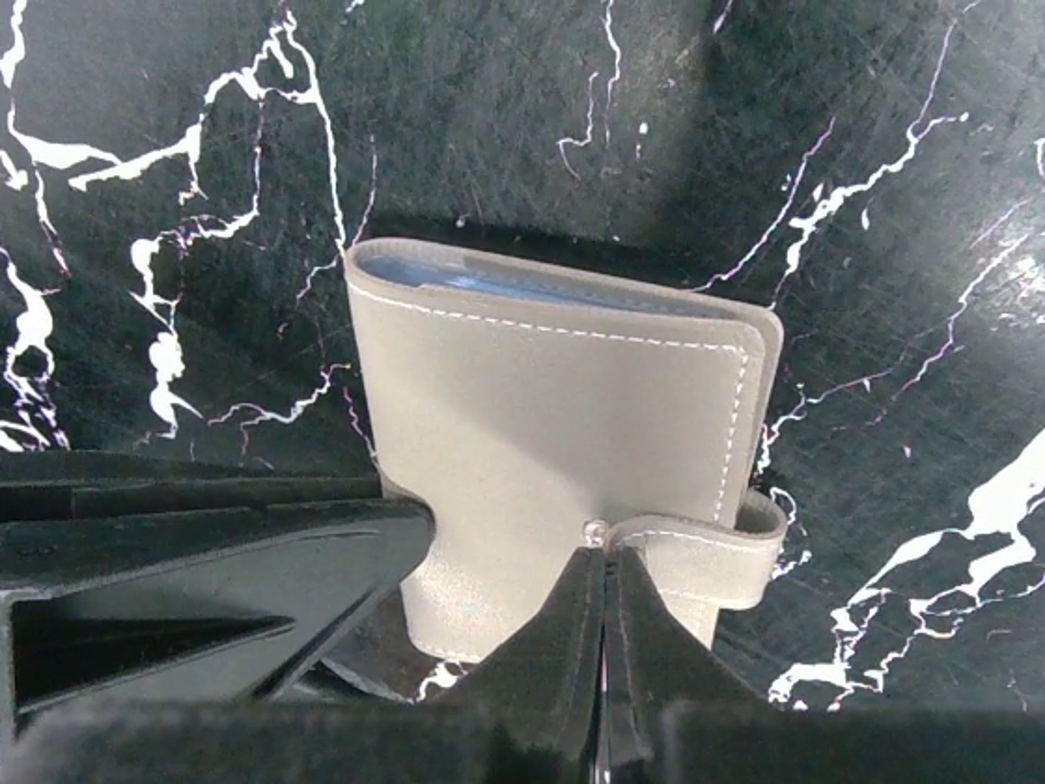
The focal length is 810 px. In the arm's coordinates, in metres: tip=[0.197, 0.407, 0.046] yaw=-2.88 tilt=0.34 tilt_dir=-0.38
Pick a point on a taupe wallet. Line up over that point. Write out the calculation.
Taupe wallet: at (566, 383)
Spot straight below the gripper: (625, 506)
Gap right in the picture ≈ -0.011 m
Gap up in the picture ≈ 0.027 m
Picture right, in the arm's axes = (cos(yaw), sin(yaw)) = (cos(-2.88), sin(-2.88)) = (-0.966, -0.259)
Picture up, in the arm's axes = (-sin(yaw), cos(yaw)) = (0.259, -0.966)
Move = gap right · picture right + gap up · picture up = -0.011 · (-0.966, -0.259) + 0.027 · (0.259, -0.966) = (0.018, -0.023) m
New position = tip + move = (0.197, 0.407) + (0.018, -0.023) = (0.215, 0.384) m
Length of the move = √(0.018² + (-0.023)²) = 0.029 m
Lined up before moving (within 0.02 m)? 0.029 ≥ 0.02, so no
